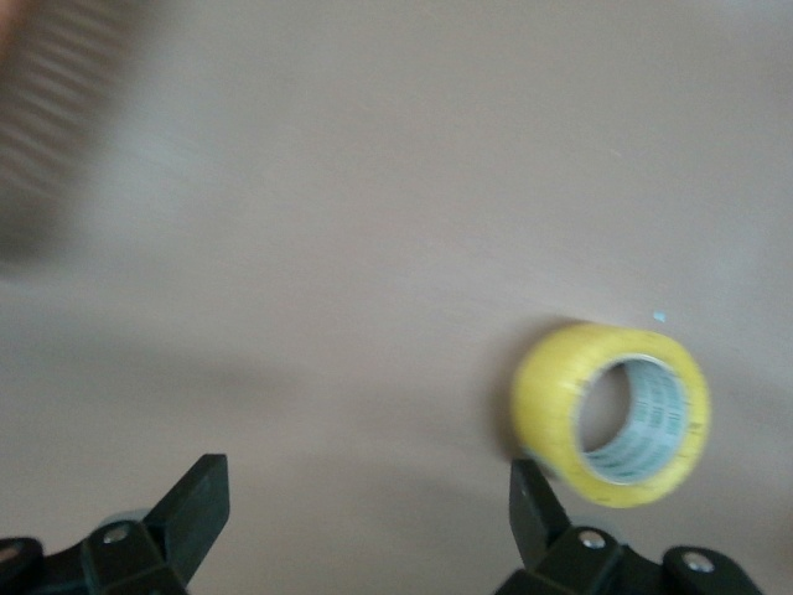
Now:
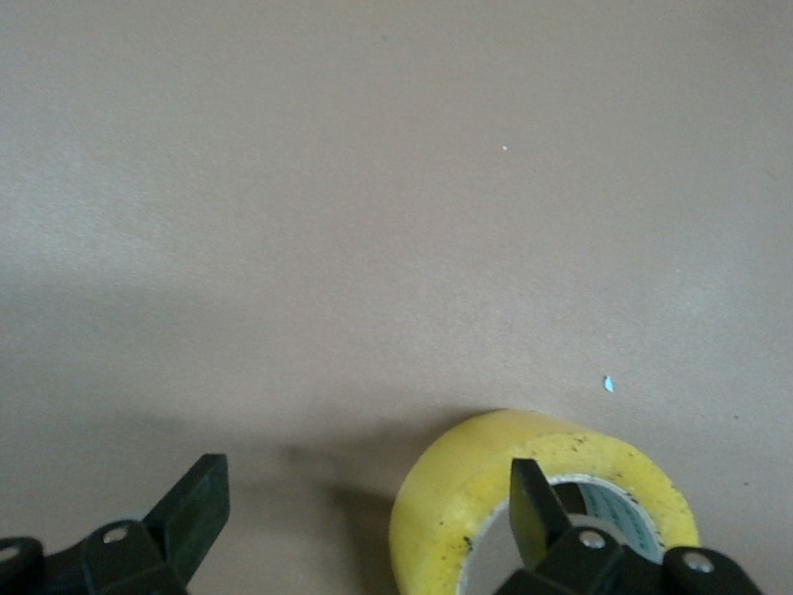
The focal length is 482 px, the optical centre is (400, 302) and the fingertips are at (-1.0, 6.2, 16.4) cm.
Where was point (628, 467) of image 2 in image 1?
[675, 354]
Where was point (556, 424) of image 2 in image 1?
[629, 329]
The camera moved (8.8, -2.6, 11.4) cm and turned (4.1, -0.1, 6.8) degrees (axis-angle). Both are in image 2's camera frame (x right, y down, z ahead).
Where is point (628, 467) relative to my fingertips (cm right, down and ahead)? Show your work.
Match in image 1: (675, 354)
Lens distortion: small
Without the rotation = (675, 354) rotated by (-4.1, 0.1, -6.8) degrees = (685, 356)
Disparity in y = 356 − 467 = -111 px
Pixels from centre = 356 − 302 = 54 px
Depth = (focal length × move down − pixels from centre × move ahead) / disparity = (482 × (-2.6) − 54 × 11.4) / (-111) = (-1253.2 − 615.6) / (-111) = -1868.8 / (-111) = 16.8 cm
Right of the camera = (x − centre x) × depth / focal length = (628 − 400) × 16.8 / 482 = 7.9 cm
Down from the camera = (y − centre y) × depth / focal length = (467 − 302) × 16.8 / 482 = 5.8 cm
From the fingertips = (right, down, depth) − fingertips = (7.9, 5.8, 16.8) − (-1.0, 6.2, 16.4) = (8.9, -0.4, 0.4) cm
Between the fingers? no
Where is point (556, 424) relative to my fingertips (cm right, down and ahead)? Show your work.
Match in image 1: (629, 329)
Lens distortion: small
Without the rotation = (629, 329) rotated by (-4.1, 0.1, -6.8) degrees = (635, 336)
Disparity in y = 336 − 424 = -88 px
Pixels from centre = 336 − 302 = 34 px
Depth = (focal length × move down − pixels from centre × move ahead) / disparity = (482 × (-2.6) − 34 × 11.4) / (-88) = (-1253.2 − 387.6) / (-88) = -1640.8 / (-88) = 18.6 cm
Right of the camera = (x − centre x) × depth / focal length = (556 − 400) × 18.6 / 482 = 6.0 cm
Down from the camera = (y − centre y) × depth / focal length = (424 − 302) × 18.6 / 482 = 4.7 cm
From the fingertips = (right, down, depth) − fingertips = (6.0, 4.7, 18.6) − (-1.0, 6.2, 16.4) = (7.0, -1.5, 2.2) cm
Between the fingers? no
